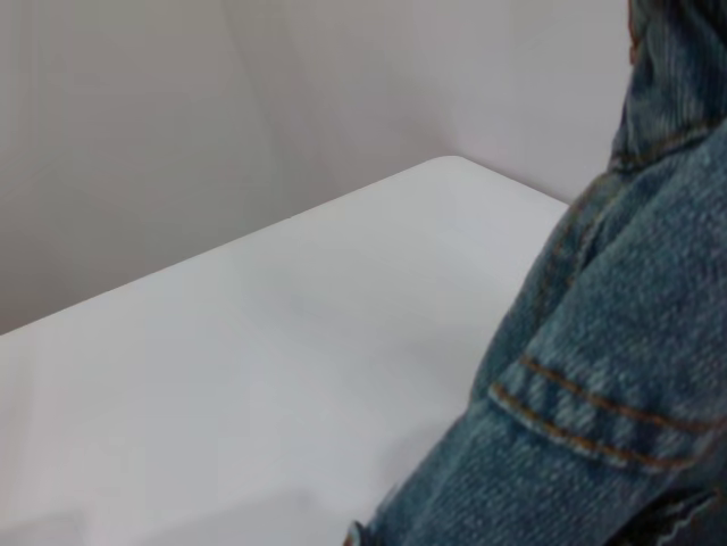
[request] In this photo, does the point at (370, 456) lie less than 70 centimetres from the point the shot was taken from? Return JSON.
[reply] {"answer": true}
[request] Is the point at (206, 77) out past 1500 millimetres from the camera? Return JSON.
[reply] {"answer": false}
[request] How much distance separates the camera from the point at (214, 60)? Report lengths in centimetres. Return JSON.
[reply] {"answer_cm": 83.1}
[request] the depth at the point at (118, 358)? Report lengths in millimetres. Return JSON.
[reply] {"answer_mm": 543}
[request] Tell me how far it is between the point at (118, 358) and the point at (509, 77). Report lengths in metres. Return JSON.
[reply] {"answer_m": 0.394}
